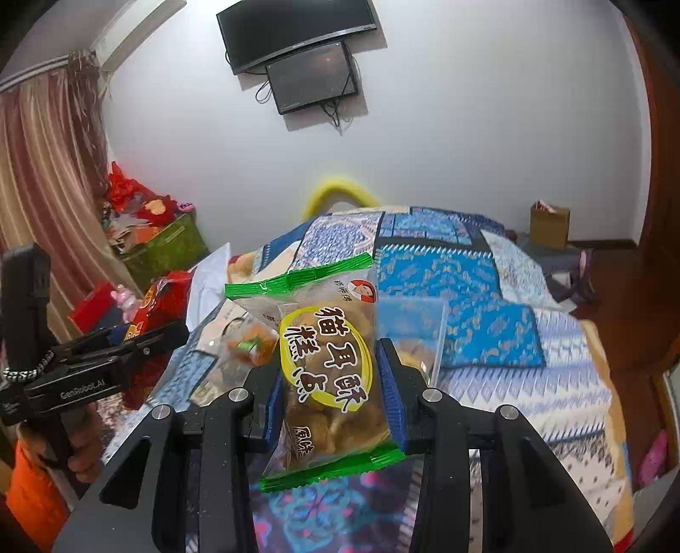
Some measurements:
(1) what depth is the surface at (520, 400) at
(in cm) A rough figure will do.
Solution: 20 centimeters.
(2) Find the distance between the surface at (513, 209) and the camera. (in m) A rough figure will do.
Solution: Close to 1.11 meters.
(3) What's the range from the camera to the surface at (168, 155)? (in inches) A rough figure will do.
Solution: It's 52 inches away.
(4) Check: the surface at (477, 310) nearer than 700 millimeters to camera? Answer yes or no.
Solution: Yes.
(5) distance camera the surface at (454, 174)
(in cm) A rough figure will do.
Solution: I'd estimate 111 centimeters.
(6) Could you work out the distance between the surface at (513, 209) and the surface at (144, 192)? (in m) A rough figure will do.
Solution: approx 2.39 meters
